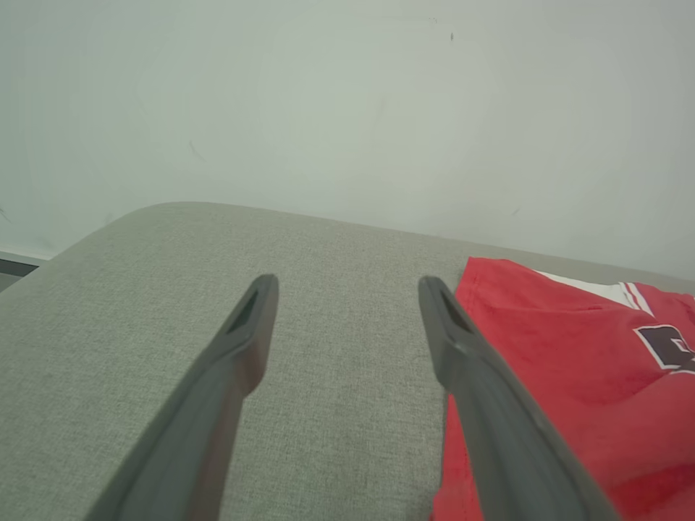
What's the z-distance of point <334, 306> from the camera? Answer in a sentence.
I'd say 298 millimetres.
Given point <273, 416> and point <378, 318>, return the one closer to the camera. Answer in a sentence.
Point <273, 416> is closest.
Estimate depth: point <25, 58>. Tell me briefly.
About 578 millimetres from the camera.
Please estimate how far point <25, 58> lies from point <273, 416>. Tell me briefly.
781 millimetres or so.
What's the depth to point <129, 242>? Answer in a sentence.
It's about 374 millimetres away.
